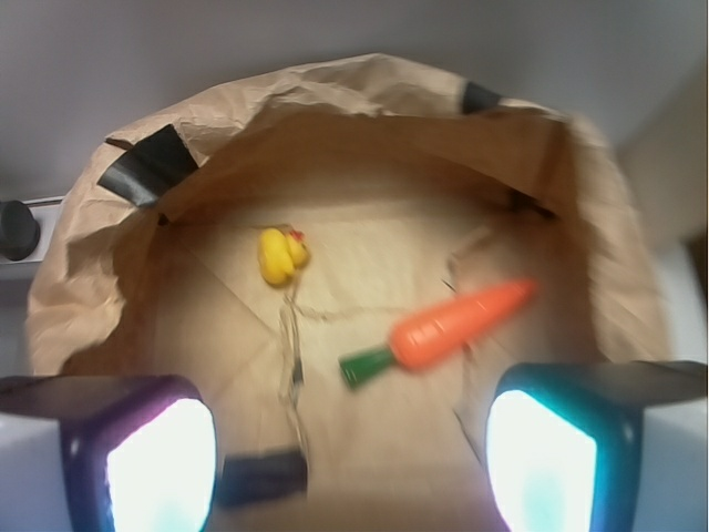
**Question:** Depth estimate for pixel (445, 109), please. Answer in centimeters. Just the number.
**Answer:** 15.6

**Question:** which one closer to camera, pixel (650, 285) or pixel (331, 103)?
**Answer:** pixel (650, 285)

**Question:** From the camera's point of view, which is nearer: pixel (564, 165) or pixel (491, 275)?
**Answer:** pixel (564, 165)

**Question:** is pixel (322, 308) closer than 16 cm to the camera
True or false?
**Answer:** false

**Question:** What's the distance to pixel (386, 236) from the camera position in centimeters? Just the number.
**Answer:** 23.9

